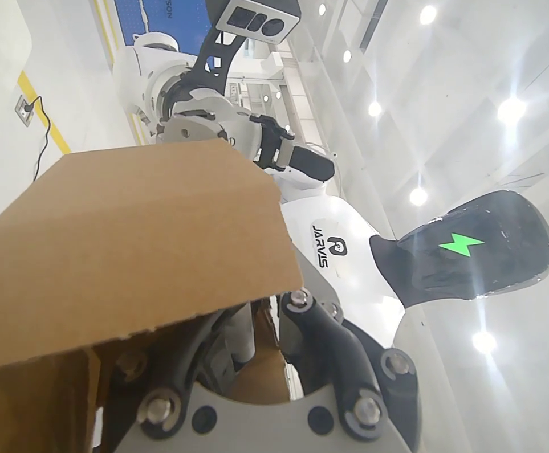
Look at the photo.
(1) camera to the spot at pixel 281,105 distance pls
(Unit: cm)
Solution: 652.2 cm
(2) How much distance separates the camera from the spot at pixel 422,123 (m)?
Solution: 4.231 m
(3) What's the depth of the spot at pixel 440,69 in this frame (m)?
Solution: 3.904 m
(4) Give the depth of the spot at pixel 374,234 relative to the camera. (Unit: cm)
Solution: 50.4 cm
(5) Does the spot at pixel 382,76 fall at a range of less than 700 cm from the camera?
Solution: Yes
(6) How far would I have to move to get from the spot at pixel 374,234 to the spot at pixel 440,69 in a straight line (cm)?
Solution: 466.9 cm
